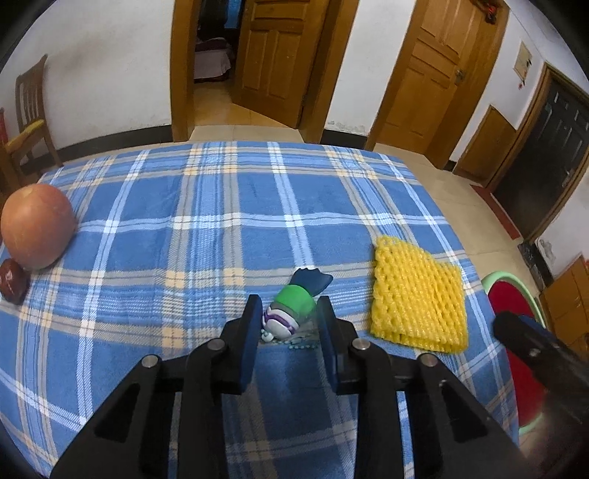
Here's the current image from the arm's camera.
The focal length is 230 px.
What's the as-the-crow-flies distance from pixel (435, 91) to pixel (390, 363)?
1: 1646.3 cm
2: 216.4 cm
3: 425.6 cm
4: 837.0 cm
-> 2: 216.4 cm
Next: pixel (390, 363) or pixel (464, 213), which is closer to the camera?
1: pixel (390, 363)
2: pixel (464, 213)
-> 1: pixel (390, 363)
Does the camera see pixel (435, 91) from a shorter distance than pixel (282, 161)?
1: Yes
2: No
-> 2: No
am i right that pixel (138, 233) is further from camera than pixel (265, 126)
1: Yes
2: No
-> 2: No
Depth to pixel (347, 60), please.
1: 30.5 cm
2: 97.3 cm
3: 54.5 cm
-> 2: 97.3 cm
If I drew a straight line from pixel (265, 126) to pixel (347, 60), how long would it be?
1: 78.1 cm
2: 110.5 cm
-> 1: 78.1 cm
